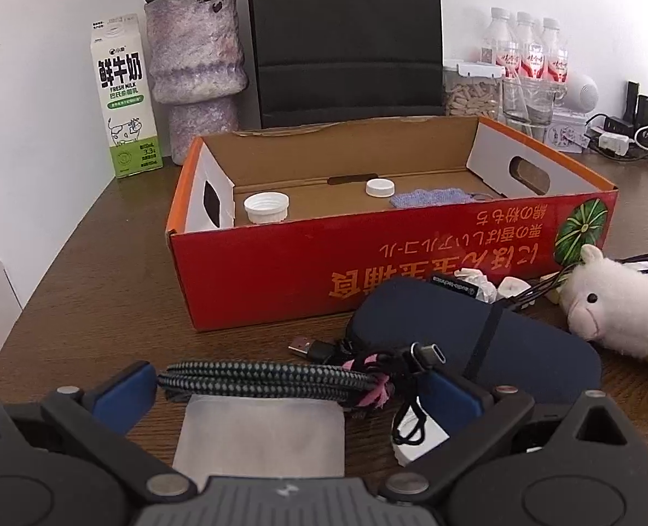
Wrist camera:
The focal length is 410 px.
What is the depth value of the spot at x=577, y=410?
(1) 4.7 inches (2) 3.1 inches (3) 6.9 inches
2
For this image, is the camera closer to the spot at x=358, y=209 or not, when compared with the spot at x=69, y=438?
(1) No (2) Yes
1
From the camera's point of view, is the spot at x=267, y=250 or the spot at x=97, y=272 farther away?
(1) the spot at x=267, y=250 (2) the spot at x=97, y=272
2
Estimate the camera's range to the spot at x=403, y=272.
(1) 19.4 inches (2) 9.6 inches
2
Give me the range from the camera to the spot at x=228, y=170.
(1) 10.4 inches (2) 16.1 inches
2
